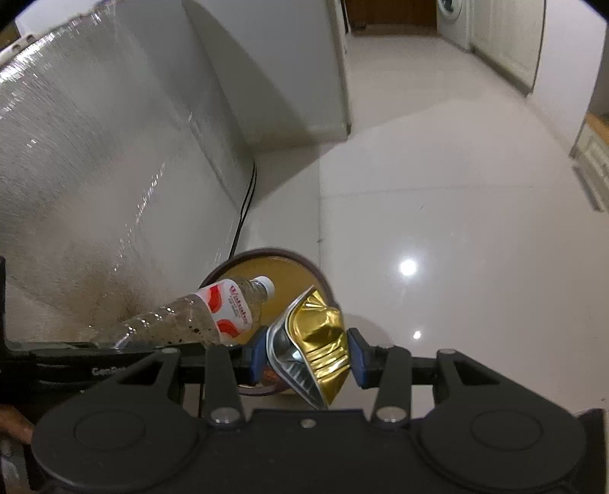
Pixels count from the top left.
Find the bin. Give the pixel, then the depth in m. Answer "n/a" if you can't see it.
(289, 262), 0.49 m
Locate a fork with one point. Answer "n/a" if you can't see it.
n/a
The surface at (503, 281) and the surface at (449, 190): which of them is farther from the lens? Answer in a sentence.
The surface at (449, 190) is more distant.
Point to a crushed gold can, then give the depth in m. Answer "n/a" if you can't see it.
(313, 342), 0.13 m
